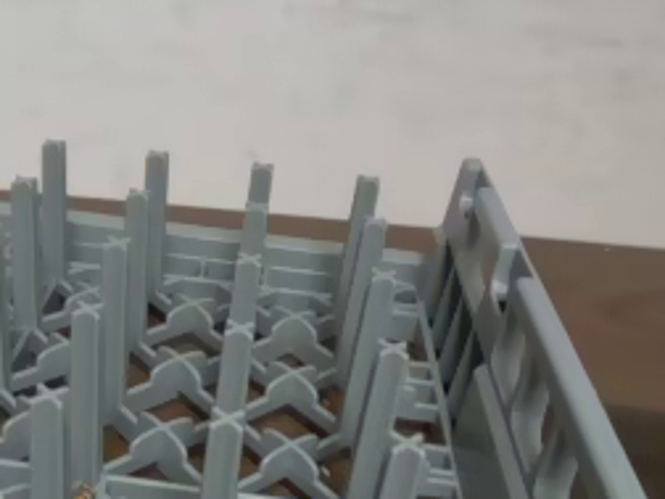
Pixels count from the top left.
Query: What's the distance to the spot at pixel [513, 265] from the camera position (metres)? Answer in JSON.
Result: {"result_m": 0.372}
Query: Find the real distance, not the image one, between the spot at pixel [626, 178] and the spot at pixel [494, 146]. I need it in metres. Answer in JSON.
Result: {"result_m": 0.098}
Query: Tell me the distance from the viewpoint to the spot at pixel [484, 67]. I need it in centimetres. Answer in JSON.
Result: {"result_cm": 60.1}
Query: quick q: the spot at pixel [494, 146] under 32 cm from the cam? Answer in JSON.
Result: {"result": false}
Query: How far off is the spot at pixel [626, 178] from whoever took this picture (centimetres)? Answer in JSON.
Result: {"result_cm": 64.7}
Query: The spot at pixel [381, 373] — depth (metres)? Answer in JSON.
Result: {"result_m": 0.297}
